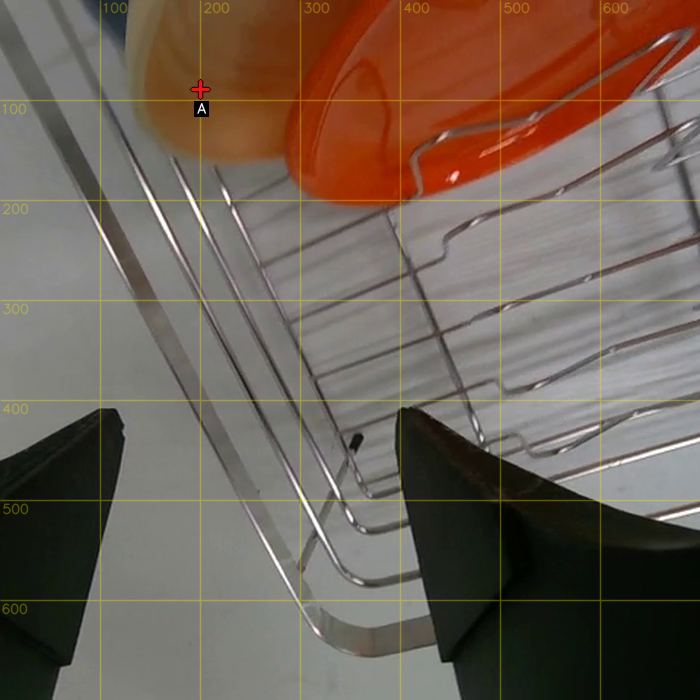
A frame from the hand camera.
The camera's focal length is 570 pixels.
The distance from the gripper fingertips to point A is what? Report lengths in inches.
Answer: 3.5
